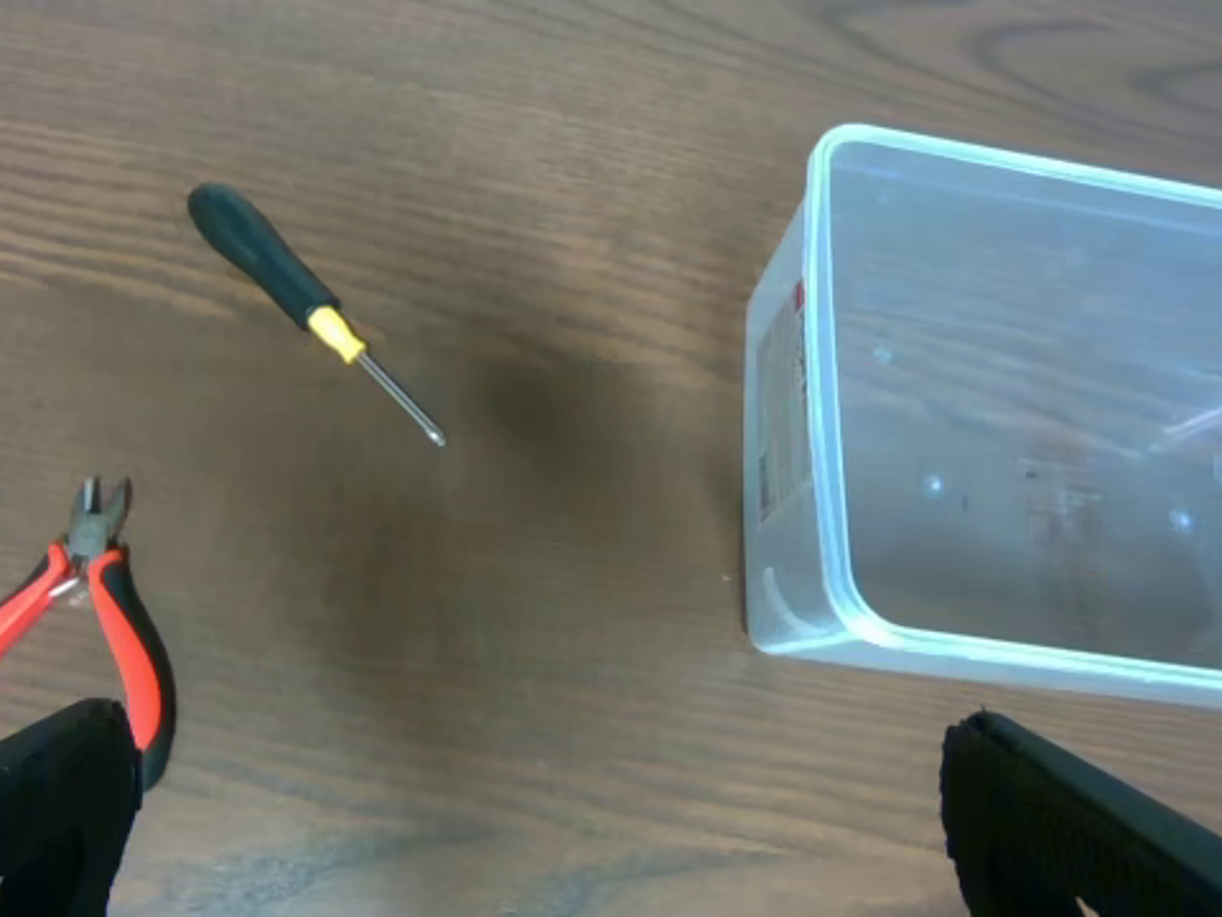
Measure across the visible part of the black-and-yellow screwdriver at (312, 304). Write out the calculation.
Physical span ≈ 15.2 cm
Endpoints: (196, 188), (444, 437)
Span in pixels = √((444 − 196)² + (437 − 188)²) = 351 px
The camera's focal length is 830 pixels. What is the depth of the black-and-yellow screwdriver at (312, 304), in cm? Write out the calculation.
Distance from the camera = focal length × physical span / span in pixels = 830 × 15.2 / 351 = 35.9 cm
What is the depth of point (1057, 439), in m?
0.373
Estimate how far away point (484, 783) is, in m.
0.287
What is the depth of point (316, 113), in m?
0.384
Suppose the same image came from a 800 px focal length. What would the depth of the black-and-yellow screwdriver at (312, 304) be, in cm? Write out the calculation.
Distance from the camera = focal length × physical span / span in pixels = 800 × 15.2 / 351 = 34.6 cm
